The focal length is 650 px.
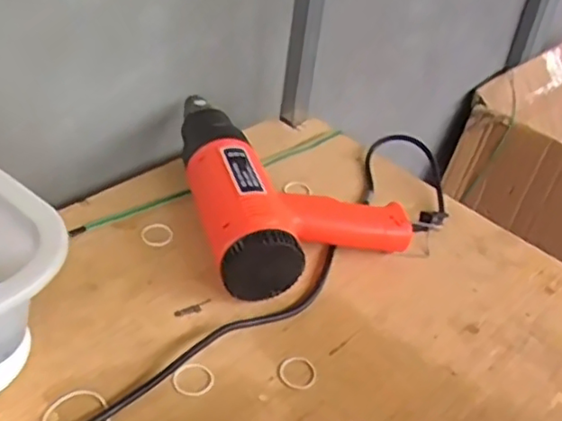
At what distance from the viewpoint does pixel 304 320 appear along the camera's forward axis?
1.804ft

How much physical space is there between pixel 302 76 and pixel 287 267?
31.1 cm

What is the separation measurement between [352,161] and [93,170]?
0.959 ft

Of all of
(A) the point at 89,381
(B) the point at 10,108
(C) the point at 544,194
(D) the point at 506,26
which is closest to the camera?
(A) the point at 89,381

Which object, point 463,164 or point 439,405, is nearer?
point 439,405

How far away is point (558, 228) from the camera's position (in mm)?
1370

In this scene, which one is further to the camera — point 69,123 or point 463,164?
point 463,164

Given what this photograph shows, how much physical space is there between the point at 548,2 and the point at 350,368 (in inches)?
56.88

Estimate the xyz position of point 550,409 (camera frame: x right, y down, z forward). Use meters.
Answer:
(0.208, 0.154, 0.502)

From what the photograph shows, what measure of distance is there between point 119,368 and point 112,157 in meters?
0.314

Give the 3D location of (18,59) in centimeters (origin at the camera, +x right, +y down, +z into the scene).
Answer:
(-24.4, -14.0, 60.4)

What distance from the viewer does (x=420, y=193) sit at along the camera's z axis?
708mm

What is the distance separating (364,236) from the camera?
0.600 m

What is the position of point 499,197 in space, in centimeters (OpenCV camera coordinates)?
(47.4, -2.8, 140.9)

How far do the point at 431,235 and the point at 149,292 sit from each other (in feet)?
0.909

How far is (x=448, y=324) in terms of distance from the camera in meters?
0.560

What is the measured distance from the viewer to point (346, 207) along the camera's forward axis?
0.606 meters

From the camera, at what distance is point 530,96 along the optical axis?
154.4cm

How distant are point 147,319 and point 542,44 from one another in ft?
4.811

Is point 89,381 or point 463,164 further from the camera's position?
point 463,164

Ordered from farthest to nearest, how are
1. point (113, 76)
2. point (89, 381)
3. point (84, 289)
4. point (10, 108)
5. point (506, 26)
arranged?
point (506, 26) → point (113, 76) → point (10, 108) → point (84, 289) → point (89, 381)

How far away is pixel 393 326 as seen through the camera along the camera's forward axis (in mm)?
555

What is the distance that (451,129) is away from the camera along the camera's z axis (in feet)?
4.800
